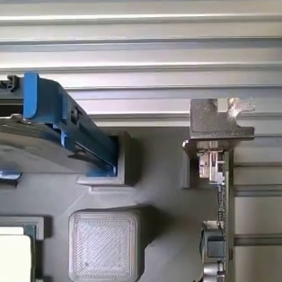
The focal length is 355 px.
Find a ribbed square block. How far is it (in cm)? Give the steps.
Pixel: (106, 245)
Opposite edges: (69, 246), (142, 246)
Span in pixels = 142 − 69 = 73 px
Physical span ≈ 2.8 cm
Distance from the camera = focal length × physical span / span in pixels = 355 × 2.8 / 73 = 13.6 cm
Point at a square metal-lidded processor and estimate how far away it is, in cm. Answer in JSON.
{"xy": [3, 257], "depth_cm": 26.3}
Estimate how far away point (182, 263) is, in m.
0.28
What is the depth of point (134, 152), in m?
0.27
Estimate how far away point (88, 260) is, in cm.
13.7
